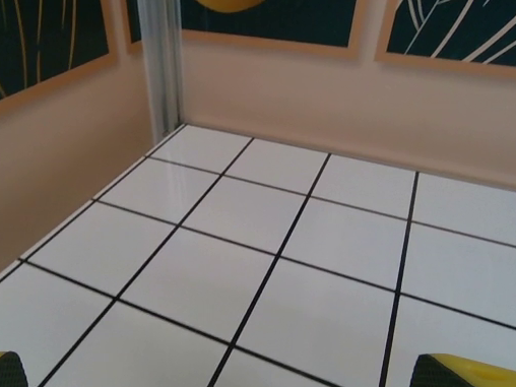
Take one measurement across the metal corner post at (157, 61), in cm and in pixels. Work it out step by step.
True size ≈ 4.9 cm
Edge pixels: (144, 62), (179, 60)
Size in pixels = sqrt((179 - 144)^2 + (62 - 60)^2) = 35 px
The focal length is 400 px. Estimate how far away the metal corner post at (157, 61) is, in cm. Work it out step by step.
Depth = focal length * true size / size in pixels = 400 * 4.9 / 35 = 56.0 cm
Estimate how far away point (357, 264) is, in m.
0.343
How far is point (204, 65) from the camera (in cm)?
53.6
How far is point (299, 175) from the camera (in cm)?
45.4
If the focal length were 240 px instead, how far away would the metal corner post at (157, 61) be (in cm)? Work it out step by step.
Depth = focal length * true size / size in pixels = 240 * 4.9 / 35 = 33.6 cm
